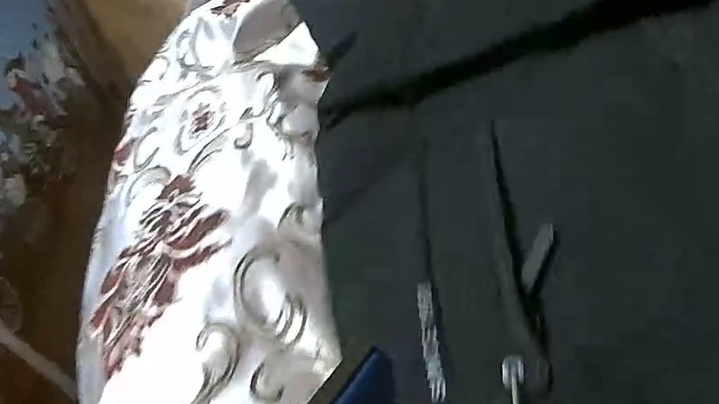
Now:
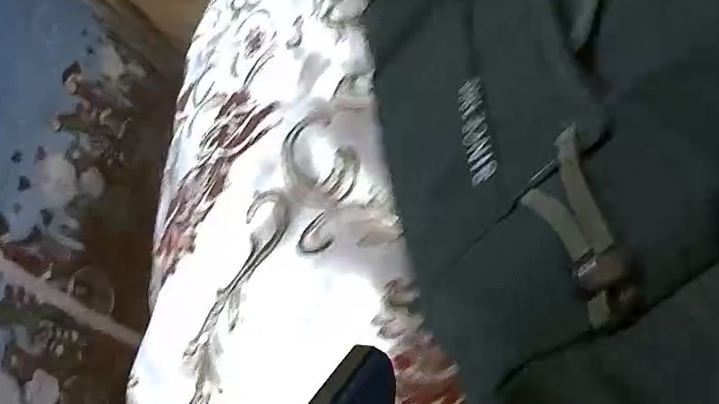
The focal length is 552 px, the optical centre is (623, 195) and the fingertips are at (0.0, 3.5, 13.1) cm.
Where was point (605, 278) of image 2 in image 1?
out of view
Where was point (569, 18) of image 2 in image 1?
[520, 250]
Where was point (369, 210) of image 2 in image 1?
[315, 361]
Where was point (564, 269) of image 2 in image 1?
out of view
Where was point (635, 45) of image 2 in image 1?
[577, 295]
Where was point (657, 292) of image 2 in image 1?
out of view
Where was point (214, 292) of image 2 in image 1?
out of view
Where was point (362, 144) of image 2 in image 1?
[310, 294]
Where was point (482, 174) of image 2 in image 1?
[436, 390]
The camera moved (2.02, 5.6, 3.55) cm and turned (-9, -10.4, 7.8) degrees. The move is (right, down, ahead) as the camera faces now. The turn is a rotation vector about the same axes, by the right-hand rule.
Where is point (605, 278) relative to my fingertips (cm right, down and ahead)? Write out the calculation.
In image 1: out of view, so can't triangulate
Estimated depth ≈ 13.5 cm
Right of the camera = (x − centre x) × depth / focal length = (605 − 623) × 13.5 / 552 = -0.4 cm
Down from the camera = (y − centre y) × depth / focal length = (278 − 195) × 13.5 / 552 = 2.0 cm
Offset = (right, down, depth) − fingertips = (-0.4, 2.0, 13.5) − (0.0, 3.5, 13.1) = (-0.4, -1.5, 0.4) cm
Would the fingertips close on that exact spot? maybe
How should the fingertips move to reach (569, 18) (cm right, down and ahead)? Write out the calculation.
In image 1: (520, 250)
Lens distortion: small
Corrected for the turn = (520, 250) rotated by (9, 10.4, -7.8) degrees = (624, 169)
Disparity in y = 169 − 18 = 151 px
Pixels from centre = 169 − 195 = -26 px
Depth = (focal length × move down − pixels from centre × move ahead) / disparity = (552 × 5.6 − (-26) × 3.55) / 151 = (3091.2 − (-92.3)) / 151 = 3183.5 / 151 = 21.1 cm
Right of the camera ≈ -2.1 cm
Down from the camera ≈ -7.1 cm
Offset = (right, down, depth) − fingertips = (-2.1, -7.1, 21.1) − (0.0, 3.5, 13.1) = (-2.1, -10.6, 8.0) cm
Would the fingertips close on that exact spot? no
